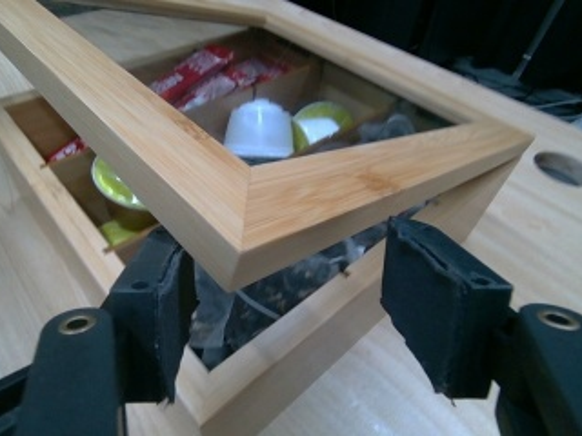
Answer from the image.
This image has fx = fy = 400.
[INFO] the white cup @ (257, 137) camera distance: 23.9 cm.
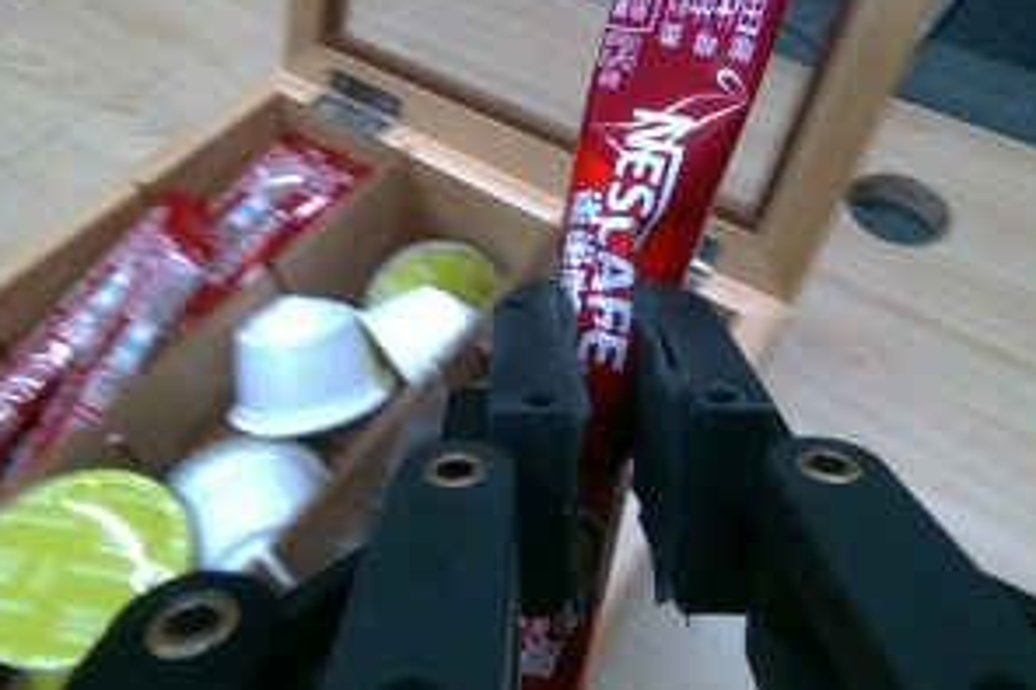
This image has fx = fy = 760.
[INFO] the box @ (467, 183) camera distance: 27.7 cm.
